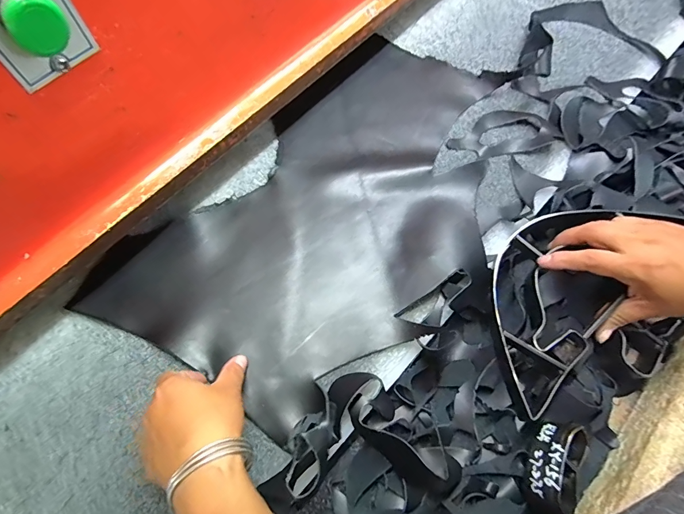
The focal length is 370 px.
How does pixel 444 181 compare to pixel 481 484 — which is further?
pixel 444 181

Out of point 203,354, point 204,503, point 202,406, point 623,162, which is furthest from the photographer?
point 623,162

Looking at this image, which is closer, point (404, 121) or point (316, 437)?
point (316, 437)

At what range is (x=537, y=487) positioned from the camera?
1.043 feet

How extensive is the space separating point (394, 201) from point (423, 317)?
0.480 ft

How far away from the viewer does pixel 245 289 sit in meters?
0.394

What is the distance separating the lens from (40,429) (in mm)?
328

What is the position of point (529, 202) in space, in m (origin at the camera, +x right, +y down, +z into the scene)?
(0.220, -0.063, 0.452)

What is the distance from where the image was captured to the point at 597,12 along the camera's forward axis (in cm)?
60.6

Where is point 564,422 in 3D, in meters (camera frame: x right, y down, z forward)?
(0.212, 0.160, 0.360)

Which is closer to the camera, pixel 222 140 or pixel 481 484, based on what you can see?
pixel 481 484

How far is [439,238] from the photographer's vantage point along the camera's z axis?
43.0 cm

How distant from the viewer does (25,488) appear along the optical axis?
30.5 centimetres

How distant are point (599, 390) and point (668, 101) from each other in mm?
416

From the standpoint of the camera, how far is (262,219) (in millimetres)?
429

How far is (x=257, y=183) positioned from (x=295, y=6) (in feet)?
0.632

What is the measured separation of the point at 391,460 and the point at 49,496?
0.316m

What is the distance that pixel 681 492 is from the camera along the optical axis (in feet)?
0.712

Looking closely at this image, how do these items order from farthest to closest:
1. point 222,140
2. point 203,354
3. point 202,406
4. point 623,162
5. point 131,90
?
point 623,162 → point 222,140 → point 203,354 → point 131,90 → point 202,406

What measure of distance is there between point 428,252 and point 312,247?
131 mm

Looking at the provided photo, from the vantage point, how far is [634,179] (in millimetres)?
452

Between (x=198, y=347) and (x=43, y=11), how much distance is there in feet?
0.936

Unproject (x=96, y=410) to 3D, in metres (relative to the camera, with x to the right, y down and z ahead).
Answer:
(-0.243, 0.152, 0.338)
